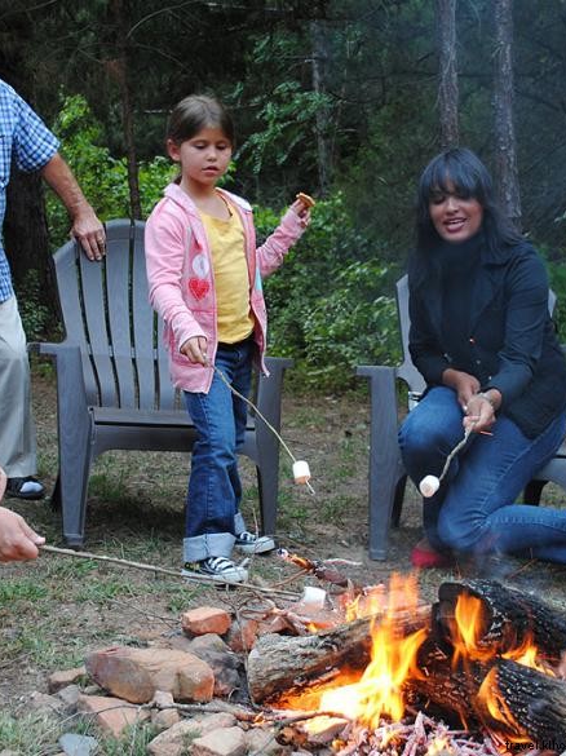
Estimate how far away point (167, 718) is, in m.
2.516
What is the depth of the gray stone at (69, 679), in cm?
278.0
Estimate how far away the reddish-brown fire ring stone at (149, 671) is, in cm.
264.5
